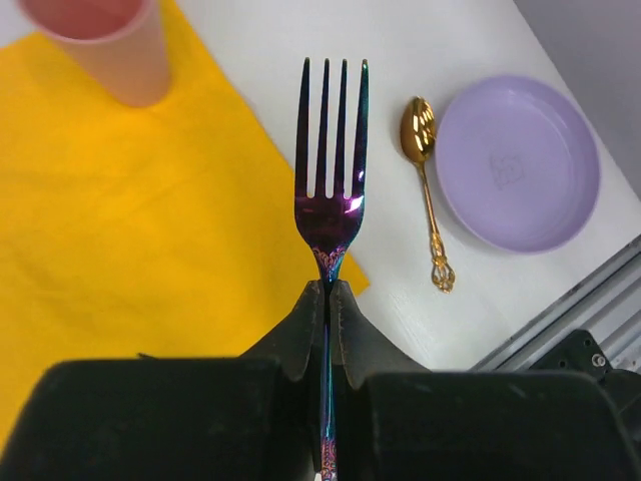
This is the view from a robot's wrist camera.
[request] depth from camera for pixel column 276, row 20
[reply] 16.4 in.
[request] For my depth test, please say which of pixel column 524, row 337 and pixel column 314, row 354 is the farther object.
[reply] Pixel column 524, row 337.
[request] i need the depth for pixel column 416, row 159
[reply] 16.3 in.
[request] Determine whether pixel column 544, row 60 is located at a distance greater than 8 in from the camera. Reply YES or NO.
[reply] YES.
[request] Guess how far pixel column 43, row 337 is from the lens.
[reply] 13.5 in.
